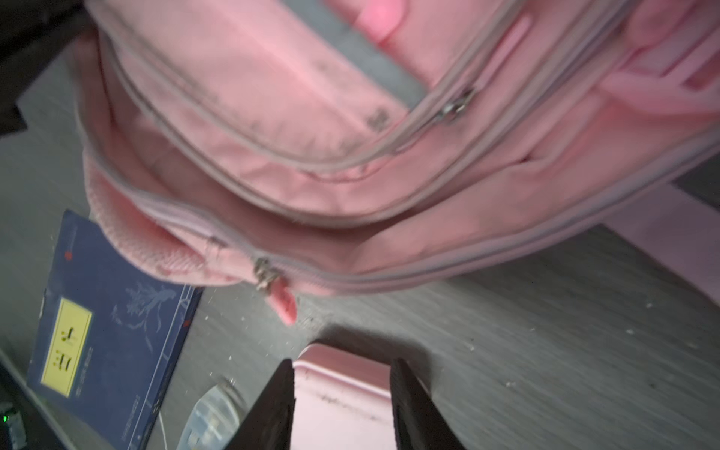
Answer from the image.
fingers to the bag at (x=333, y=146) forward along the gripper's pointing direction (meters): 0.053
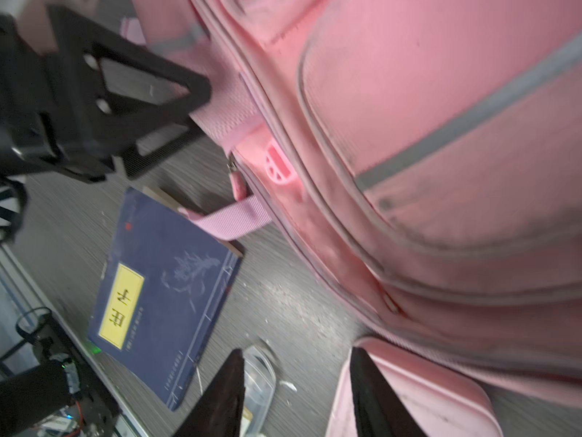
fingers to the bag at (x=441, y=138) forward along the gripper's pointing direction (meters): 0.059
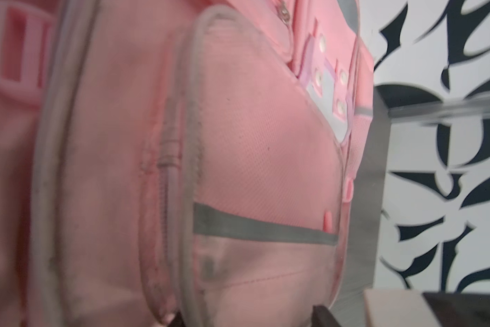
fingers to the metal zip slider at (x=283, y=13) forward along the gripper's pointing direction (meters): 0.129
